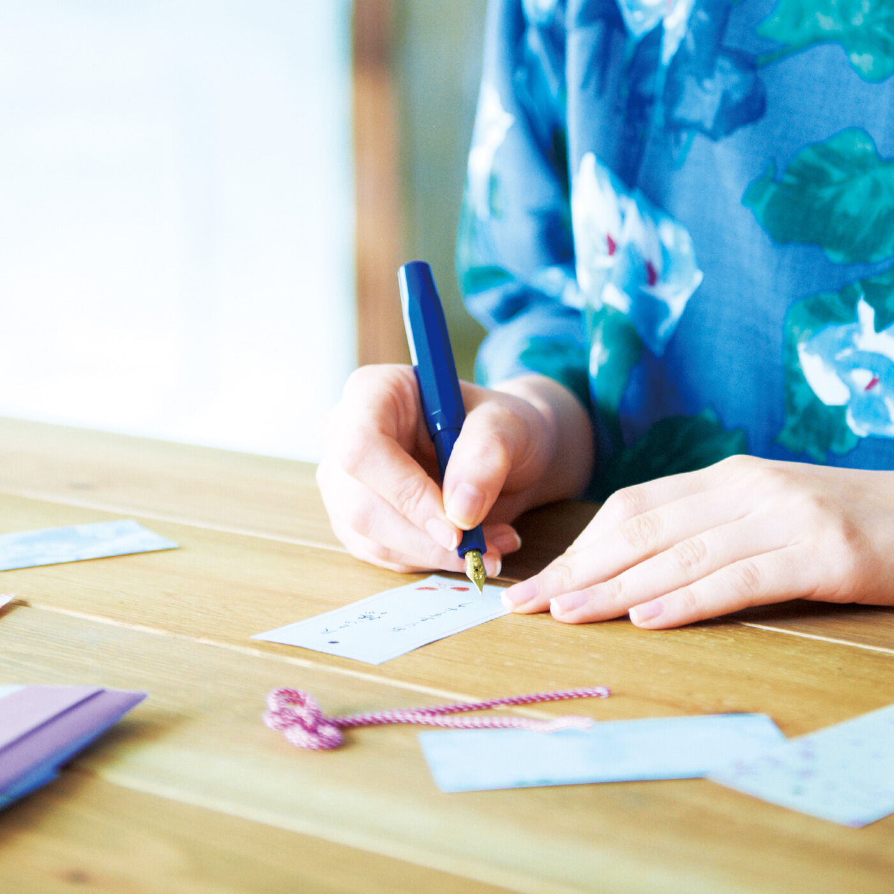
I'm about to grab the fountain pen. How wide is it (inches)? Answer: 0.6 inches
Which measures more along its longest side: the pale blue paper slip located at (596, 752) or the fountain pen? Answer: the fountain pen
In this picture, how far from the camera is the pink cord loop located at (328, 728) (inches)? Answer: 17.0 inches
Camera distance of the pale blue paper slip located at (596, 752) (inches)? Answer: 16.9 inches
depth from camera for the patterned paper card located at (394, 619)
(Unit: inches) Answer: 20.8 inches
